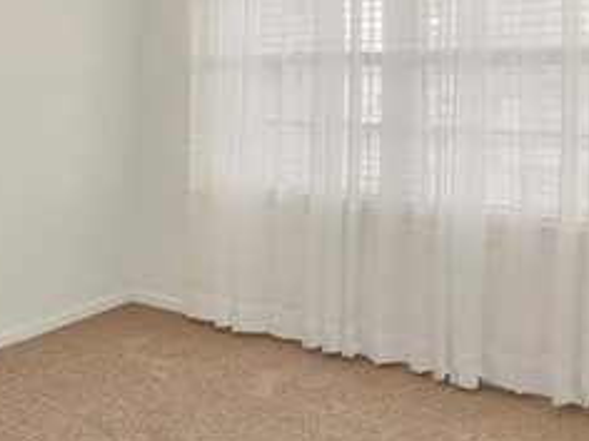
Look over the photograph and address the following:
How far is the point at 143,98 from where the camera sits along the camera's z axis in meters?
4.07

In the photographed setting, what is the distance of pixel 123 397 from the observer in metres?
2.98

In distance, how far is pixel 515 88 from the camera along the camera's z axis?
3.20 meters

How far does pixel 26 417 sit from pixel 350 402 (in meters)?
1.23

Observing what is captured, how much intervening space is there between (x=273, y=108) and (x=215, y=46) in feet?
1.42

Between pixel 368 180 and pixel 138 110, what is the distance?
136 centimetres

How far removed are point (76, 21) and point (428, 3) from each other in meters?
1.66

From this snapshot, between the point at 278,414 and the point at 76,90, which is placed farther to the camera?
the point at 76,90

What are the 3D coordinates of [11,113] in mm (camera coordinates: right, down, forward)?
(-1293, -481, 3289)

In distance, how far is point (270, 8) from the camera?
3.60 metres

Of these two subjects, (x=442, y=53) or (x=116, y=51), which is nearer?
(x=442, y=53)

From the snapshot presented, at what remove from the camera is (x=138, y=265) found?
422 centimetres

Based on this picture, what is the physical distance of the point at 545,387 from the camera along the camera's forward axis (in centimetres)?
333

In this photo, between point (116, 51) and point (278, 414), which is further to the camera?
point (116, 51)

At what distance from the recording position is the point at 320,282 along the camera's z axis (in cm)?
364

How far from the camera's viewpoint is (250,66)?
366 centimetres

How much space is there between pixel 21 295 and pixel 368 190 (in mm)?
1662

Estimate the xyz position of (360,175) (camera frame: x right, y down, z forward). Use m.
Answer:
(0.27, -0.21, 3.52)

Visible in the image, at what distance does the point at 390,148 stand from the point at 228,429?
4.53ft

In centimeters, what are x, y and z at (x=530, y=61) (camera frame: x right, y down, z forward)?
(88, -63, 315)

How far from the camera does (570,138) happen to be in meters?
3.12
